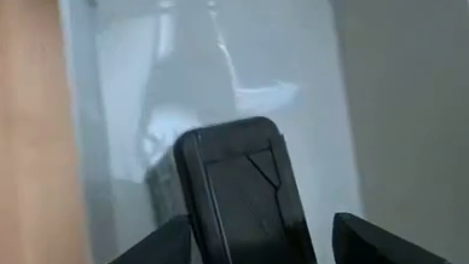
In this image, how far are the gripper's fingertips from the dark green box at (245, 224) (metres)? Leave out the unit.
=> 0.005
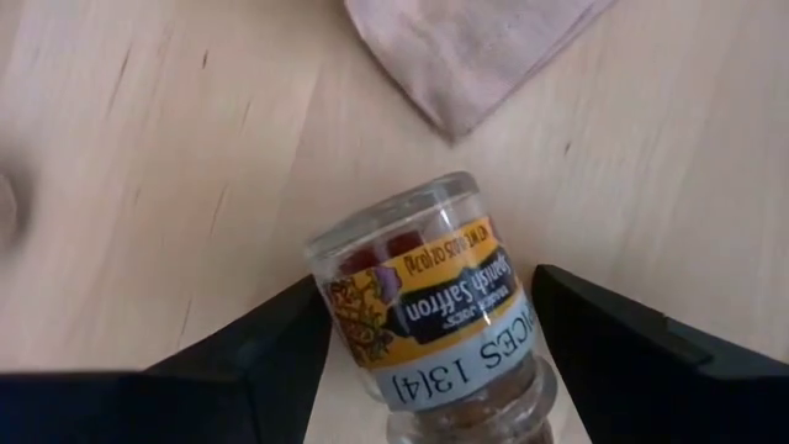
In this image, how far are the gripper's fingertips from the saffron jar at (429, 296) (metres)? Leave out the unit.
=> 0.035
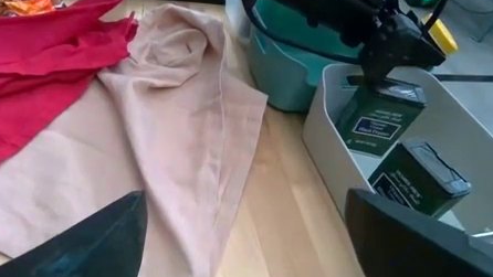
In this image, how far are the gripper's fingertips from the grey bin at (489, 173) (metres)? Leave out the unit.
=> 0.332
